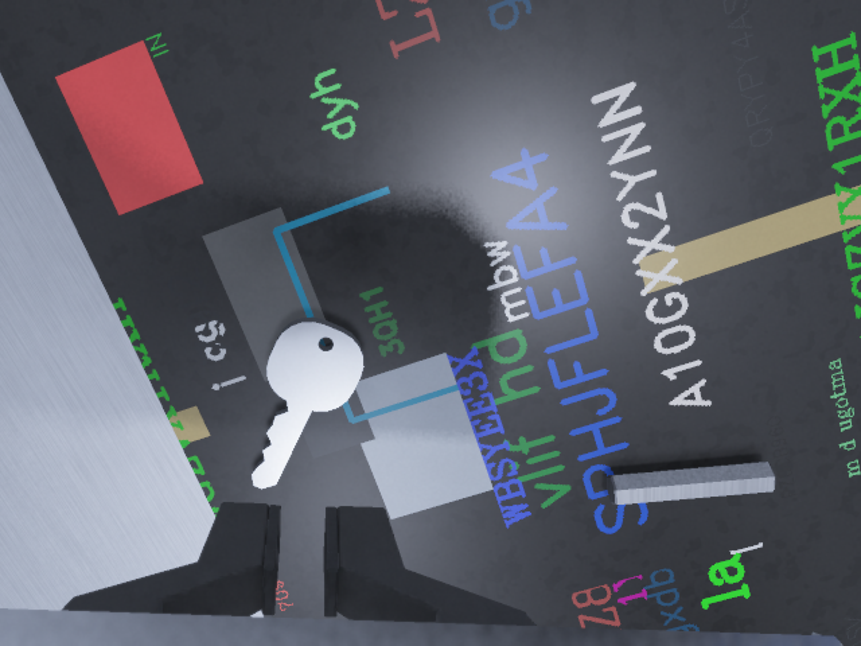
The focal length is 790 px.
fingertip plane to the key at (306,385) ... 5.9 cm
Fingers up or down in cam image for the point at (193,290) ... up
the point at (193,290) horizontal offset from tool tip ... 3.0 cm left
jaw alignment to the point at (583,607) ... 8.2 cm right; 6.9 cm down
